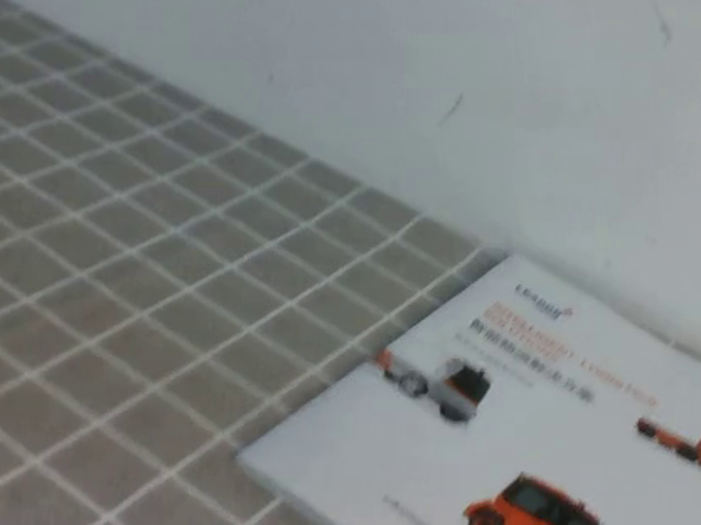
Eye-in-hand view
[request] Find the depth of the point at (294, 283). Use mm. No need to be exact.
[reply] Looks like 641 millimetres.
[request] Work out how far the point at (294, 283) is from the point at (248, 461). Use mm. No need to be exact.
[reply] Somewhere around 156 millimetres.
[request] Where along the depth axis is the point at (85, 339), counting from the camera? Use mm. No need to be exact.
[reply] The depth is 560 millimetres.
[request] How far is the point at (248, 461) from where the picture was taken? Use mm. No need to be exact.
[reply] 513 millimetres, roughly.
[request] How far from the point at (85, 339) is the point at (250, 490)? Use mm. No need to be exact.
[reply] Somewhere around 132 millimetres.
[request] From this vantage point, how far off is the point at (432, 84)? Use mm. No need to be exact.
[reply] Estimated at 692 millimetres.
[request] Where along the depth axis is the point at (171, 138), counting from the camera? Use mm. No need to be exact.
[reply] The camera is 739 millimetres from the point at (171, 138).
